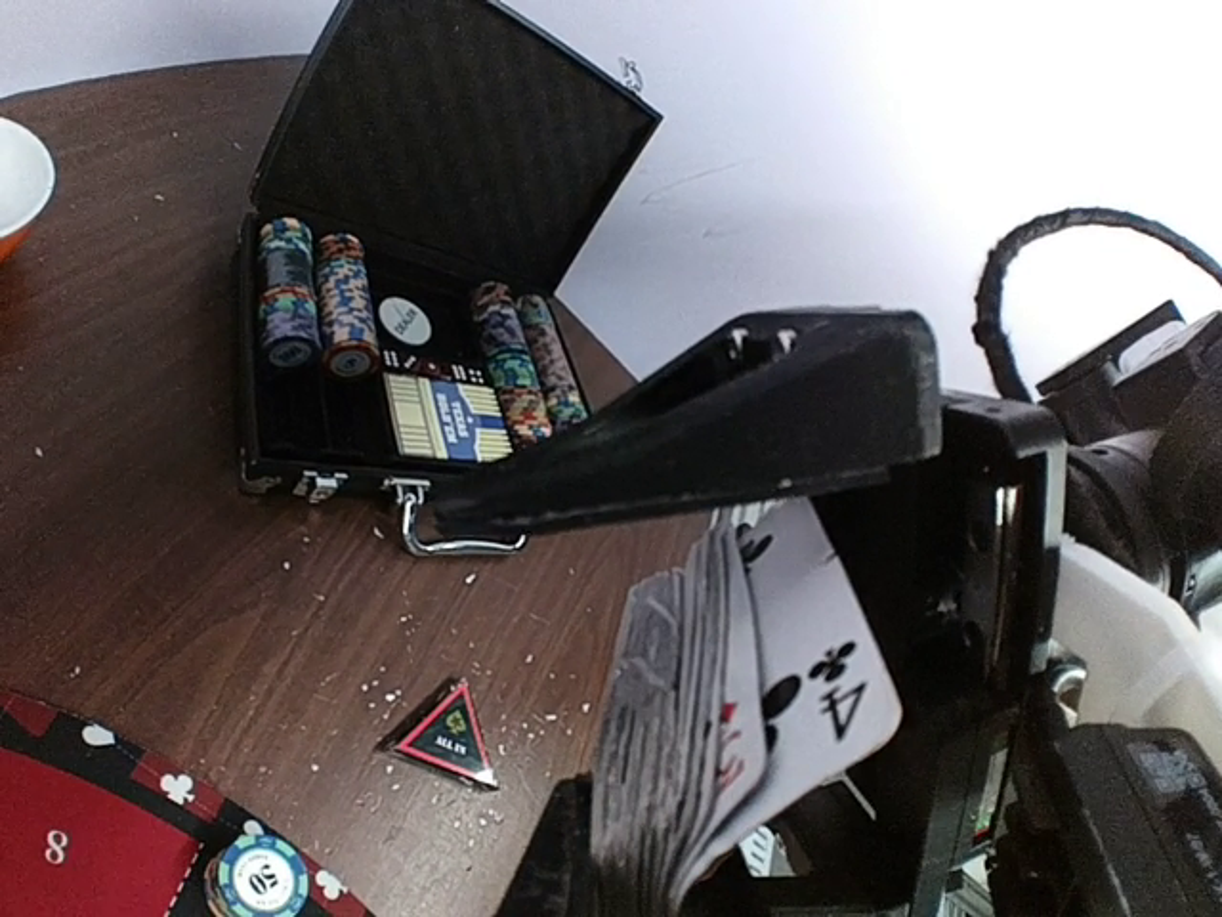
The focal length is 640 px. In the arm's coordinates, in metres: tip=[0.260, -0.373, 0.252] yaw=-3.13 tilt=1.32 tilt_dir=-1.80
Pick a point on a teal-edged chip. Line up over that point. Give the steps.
Teal-edged chip: pixel (260, 874)
Going straight down, the gripper lands at: (285, 874)
Gap right in the image ~ -0.010 m
Gap up in the image ~ -0.003 m
Image right, in the arm's axes = (cos(yaw), sin(yaw)) = (cos(-3.13), sin(-3.13)) = (-1.000, -0.012)
Image up, in the arm's axes = (-sin(yaw), cos(yaw)) = (0.012, -1.000)
Move = gap right * image right + gap up * image up = -0.010 * (-1.000, -0.012) + (-0.003) * (0.012, -1.000) = (0.010, 0.003) m
New position = tip + move = (0.260, -0.373) + (0.010, 0.003) = (0.270, -0.370) m
Distance to move = sqrt(0.010**2 + 0.003**2) = 0.010 m
Already lined up (within 0.02 m)? 0.010 < 0.02, so yes
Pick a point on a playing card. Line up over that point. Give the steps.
Playing card: pixel (804, 640)
Going straight down, the gripper lands at: (285, 874)
Gap right in the image ~ -0.002 m
Gap up in the image ~ 0.014 m
Image right, in the arm's axes = (cos(yaw), sin(yaw)) = (cos(-3.13), sin(-3.13)) = (-1.000, -0.012)
Image up, in the arm's axes = (-sin(yaw), cos(yaw)) = (0.012, -1.000)
Move = gap right * image right + gap up * image up = -0.002 * (-1.000, -0.012) + 0.014 * (0.012, -1.000) = (0.002, -0.014) m
New position = tip + move = (0.260, -0.373) + (0.002, -0.014) = (0.262, -0.387) m
Distance to move = sqrt(0.002**2 + (-0.014)**2) = 0.014 m
Already lined up (within 0.02 m)? 0.014 < 0.02, so yes
